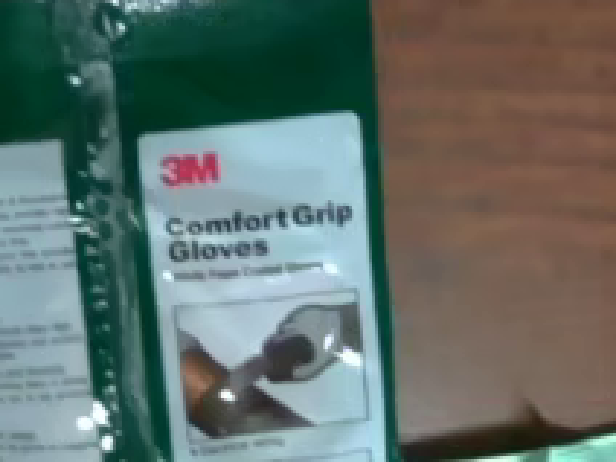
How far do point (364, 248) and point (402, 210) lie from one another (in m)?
0.02

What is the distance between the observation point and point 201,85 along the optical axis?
0.26 m

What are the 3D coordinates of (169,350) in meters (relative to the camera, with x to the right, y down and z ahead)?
(-0.038, 0.033, 0.261)

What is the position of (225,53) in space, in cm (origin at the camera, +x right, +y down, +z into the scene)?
(-2.2, -4.7, 25.4)

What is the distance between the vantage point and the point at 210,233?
0.26 metres

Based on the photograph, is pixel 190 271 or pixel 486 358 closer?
pixel 190 271

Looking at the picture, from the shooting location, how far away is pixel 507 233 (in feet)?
0.91

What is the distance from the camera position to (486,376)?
11.15 inches

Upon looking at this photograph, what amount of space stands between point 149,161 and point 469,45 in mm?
95

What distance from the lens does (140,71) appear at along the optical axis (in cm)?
25.4

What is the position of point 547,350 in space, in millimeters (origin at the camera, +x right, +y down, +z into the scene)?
(73, 36, 283)

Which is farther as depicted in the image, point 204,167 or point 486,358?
point 486,358

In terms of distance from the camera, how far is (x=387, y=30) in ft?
0.87

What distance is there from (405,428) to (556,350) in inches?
2.03

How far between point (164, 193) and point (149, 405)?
0.06m

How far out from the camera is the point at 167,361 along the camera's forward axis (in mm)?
261

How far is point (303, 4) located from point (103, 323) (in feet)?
0.33

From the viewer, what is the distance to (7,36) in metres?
0.25

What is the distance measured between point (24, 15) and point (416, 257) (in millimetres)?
126

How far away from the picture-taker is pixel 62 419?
262mm
